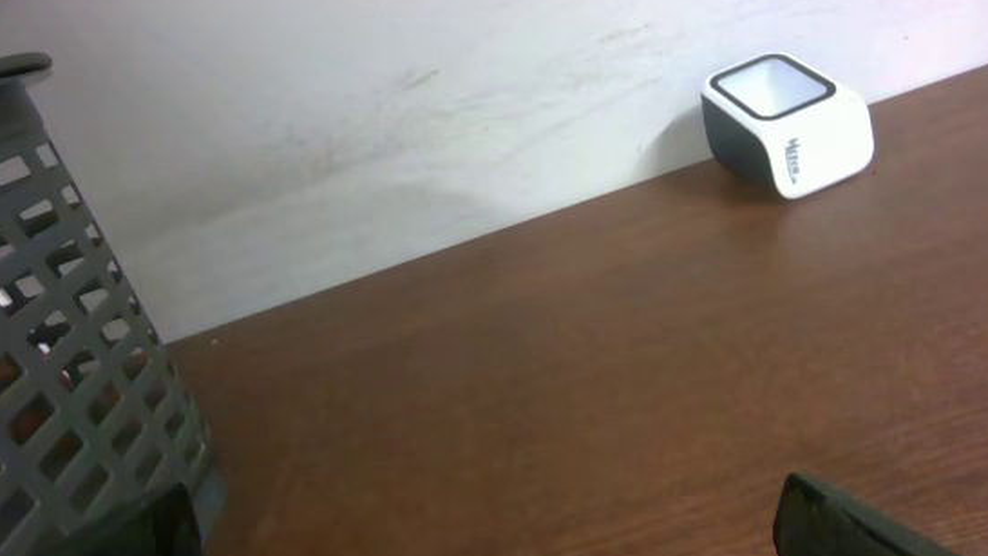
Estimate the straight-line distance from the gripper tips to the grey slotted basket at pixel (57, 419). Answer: 286 mm
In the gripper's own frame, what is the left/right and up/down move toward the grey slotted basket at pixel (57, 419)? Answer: left 213 mm, down 105 mm
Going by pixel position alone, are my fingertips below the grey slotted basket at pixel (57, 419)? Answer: yes
